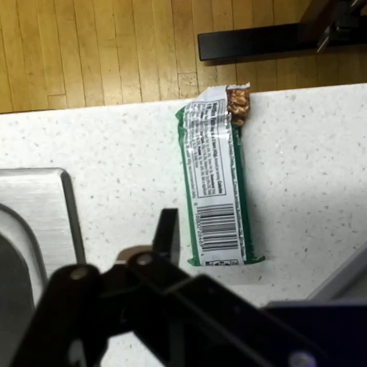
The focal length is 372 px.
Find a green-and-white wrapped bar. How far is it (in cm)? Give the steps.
Position in the image: (213, 189)
Edge pixels: (211, 87), (226, 265)
Size in pixels = √((226 - 211)² + (265 - 87)²) = 179 px
Physical size ≈ 12.3 cm
Depth = focal length · physical size / size in pixels = 372 · 12.3 / 179 = 25.6 cm
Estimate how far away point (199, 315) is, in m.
0.08
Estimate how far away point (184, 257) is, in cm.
28.0
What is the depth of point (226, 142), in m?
0.24
